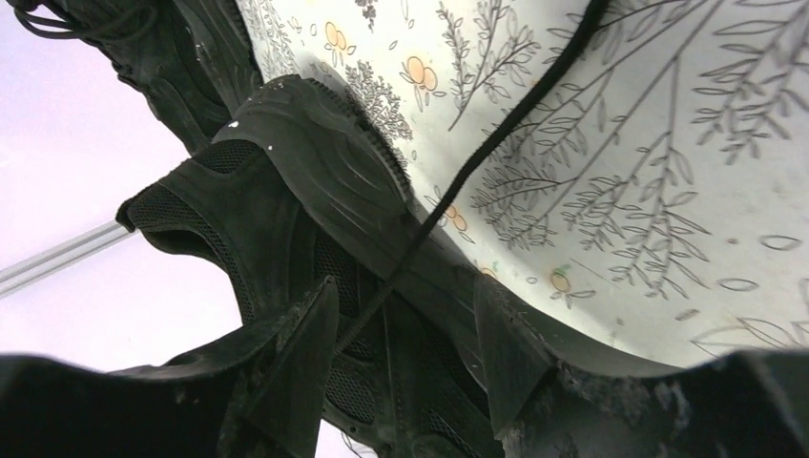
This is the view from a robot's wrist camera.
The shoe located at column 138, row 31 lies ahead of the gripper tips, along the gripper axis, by 167 millimeters.
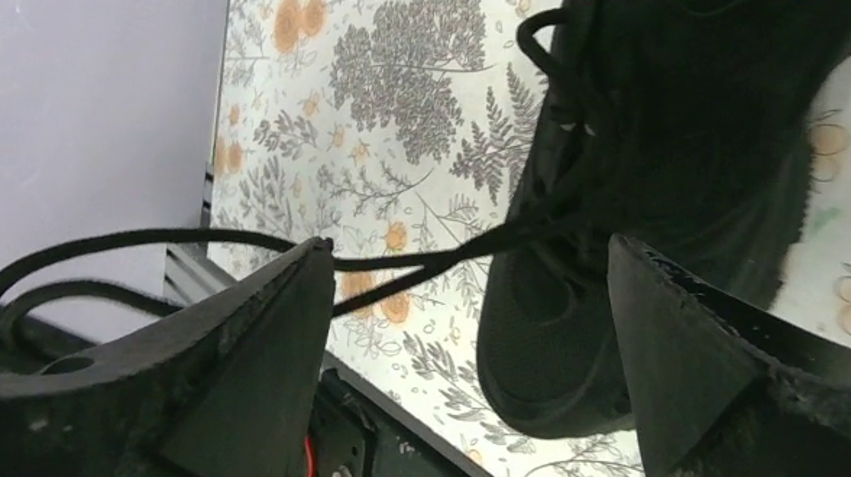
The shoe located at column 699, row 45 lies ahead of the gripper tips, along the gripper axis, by 39 millimeters.
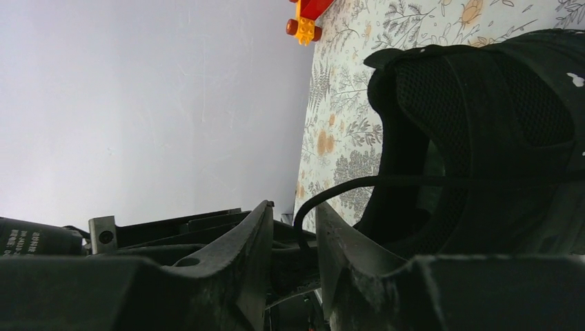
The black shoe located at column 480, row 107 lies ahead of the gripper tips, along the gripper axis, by 6 millimeters.
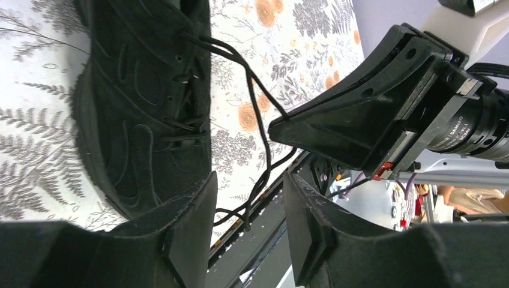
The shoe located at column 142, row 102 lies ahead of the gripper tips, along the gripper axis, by 63 millimeters.
